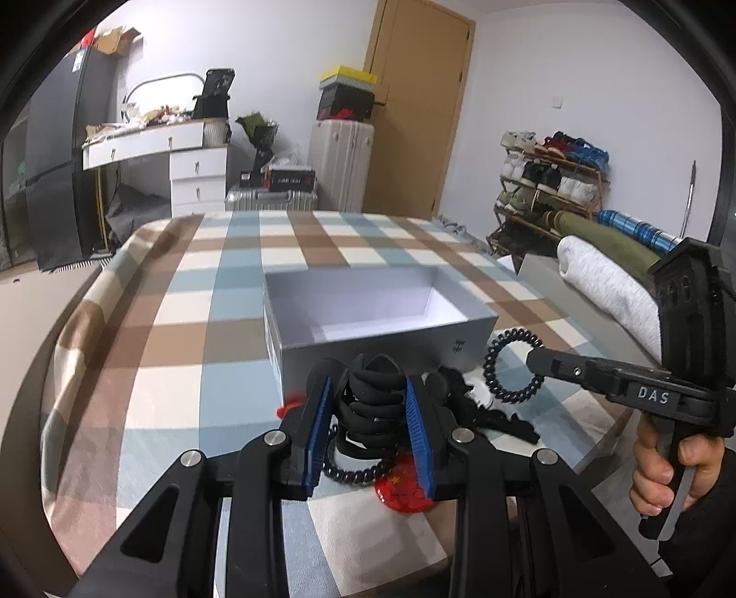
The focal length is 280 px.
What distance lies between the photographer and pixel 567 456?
0.179 meters

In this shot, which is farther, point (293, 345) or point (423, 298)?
point (423, 298)

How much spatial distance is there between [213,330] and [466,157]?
94.98 inches

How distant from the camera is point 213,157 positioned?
3.931 feet

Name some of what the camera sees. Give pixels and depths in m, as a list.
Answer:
- open grey box (381, 317): 0.299 m
- white blanket (603, 280): 0.326 m

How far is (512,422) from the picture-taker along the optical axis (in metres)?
0.197

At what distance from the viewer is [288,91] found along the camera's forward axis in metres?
1.421

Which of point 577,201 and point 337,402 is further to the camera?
point 577,201

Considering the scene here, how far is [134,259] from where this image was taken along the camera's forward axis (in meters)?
0.286

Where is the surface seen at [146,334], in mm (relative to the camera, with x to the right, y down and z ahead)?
(-220, 20, 217)

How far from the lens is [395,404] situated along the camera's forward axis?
11.5 centimetres

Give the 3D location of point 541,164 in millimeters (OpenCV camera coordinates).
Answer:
(938, -809, 1163)

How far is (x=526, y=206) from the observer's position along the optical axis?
141.2 centimetres

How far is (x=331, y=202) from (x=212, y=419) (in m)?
1.584

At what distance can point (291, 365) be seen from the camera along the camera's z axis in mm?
168

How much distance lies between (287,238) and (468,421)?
1.382 feet

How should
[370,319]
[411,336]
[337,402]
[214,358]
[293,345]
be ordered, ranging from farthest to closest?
[370,319]
[214,358]
[411,336]
[293,345]
[337,402]

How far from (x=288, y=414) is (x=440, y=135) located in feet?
8.403
